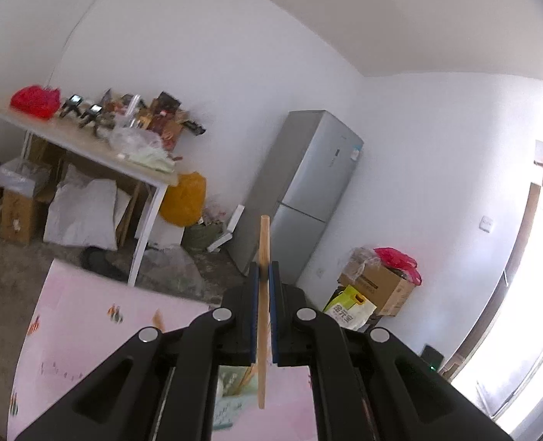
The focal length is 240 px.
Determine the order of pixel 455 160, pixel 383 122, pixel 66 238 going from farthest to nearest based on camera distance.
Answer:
pixel 383 122, pixel 455 160, pixel 66 238

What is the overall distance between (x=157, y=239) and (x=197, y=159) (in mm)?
831

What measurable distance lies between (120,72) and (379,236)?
2.645 metres

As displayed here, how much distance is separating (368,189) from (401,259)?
82.5cm

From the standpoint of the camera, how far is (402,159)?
1756mm

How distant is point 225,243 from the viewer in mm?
2368

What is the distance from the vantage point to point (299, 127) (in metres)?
1.995

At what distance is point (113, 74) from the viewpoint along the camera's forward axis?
4.744 feet

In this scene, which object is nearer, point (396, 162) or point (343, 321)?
point (343, 321)

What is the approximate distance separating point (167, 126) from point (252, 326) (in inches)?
73.63

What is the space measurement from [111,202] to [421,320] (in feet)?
7.049

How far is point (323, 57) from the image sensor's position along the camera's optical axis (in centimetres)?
220.4

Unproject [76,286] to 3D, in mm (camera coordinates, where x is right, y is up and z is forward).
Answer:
(-449, -158, 393)

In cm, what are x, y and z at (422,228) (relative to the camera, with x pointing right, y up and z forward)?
(109.1, -6.9, 145.7)

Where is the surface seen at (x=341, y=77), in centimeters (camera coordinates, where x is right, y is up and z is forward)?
(85.1, 169.6, 236.0)

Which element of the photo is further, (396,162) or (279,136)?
(279,136)

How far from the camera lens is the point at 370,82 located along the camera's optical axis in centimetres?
233.8

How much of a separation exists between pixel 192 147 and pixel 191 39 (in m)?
1.077

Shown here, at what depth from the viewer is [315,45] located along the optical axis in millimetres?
2119

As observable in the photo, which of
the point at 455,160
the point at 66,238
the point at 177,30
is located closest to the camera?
the point at 66,238

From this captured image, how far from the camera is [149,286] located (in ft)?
3.928

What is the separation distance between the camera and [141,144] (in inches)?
33.11

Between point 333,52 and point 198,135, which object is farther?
point 333,52
